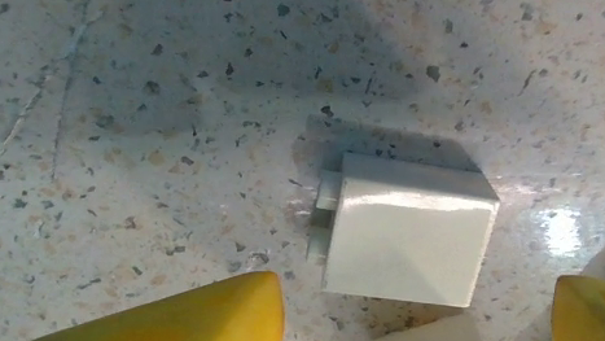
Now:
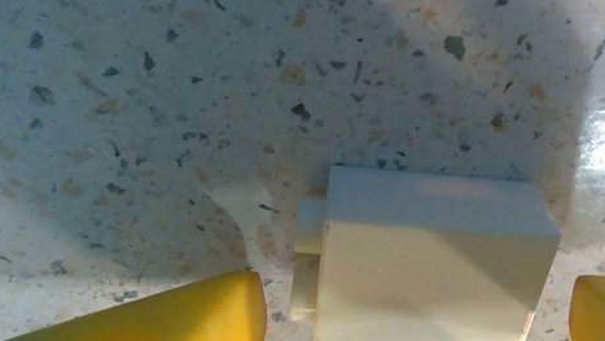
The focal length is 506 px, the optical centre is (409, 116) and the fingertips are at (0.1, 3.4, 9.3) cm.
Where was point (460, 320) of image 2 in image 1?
[430, 267]
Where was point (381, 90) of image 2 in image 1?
[383, 99]
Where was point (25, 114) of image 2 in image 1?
[136, 100]
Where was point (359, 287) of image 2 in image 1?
[360, 241]
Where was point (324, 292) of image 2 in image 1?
[335, 242]
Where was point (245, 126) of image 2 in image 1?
[287, 119]
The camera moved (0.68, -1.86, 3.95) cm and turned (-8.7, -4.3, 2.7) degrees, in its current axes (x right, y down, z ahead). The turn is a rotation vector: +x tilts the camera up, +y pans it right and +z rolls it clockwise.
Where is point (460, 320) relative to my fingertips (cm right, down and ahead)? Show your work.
Same point in image 1: (430, 267)
Lens distortion: small
Without the rotation = (430, 267) rotated by (8.7, 4.3, -2.7) degrees = (472, 185)
Parallax in y = 185 - 320 = -135 px
Pixels from centre = 185 - 116 = 69 px
Depth = (focal length * move down - pixels from centre * move ahead) / parallax = (506 * (-1.86) - 69 * 3.95) / (-135) = (-941.16 - 272.55) / (-135) = -1213.71 / (-135) = 9.0 cm
Right of the camera = (x - centre x) * depth / focal length = (460 - 409) * 9.0 / 506 = 0.9 cm
Down from the camera = (y - centre y) * depth / focal length = (320 - 116) * 9.0 / 506 = 3.6 cm
From the fingertips = (right, down, depth) - fingertips = (0.9, 3.6, 9.0) - (0.1, 3.4, 9.3) = (0.8, 0.2, -0.3) cm
Between the fingers? yes
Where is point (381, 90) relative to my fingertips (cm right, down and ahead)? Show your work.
Same point in image 1: (383, 99)
Lens distortion: small
Without the rotation = (383, 99) rotated by (8.7, 4.3, -2.7) degrees = (418, 22)
Parallax in y = 22 - 90 = -68 px
Pixels from centre = 22 - 116 = -94 px
Depth = (focal length * move down - pixels from centre * move ahead) / parallax = (506 * (-1.86) - (-94) * 3.95) / (-68) = (-941.16 - (-371.3)) / (-68) = -569.86 / (-68) = 8.4 cm
Right of the camera = (x - centre x) * depth / focal length = (381 - 409) * 8.4 / 506 = -0.5 cm
Down from the camera = (y - centre y) * depth / focal length = (90 - 116) * 8.4 / 506 = -0.4 cm
From the fingertips = (right, down, depth) - fingertips = (-0.5, -0.4, 8.4) - (0.1, 3.4, 9.3) = (-0.6, -3.8, -0.9) cm
Between the fingers? no
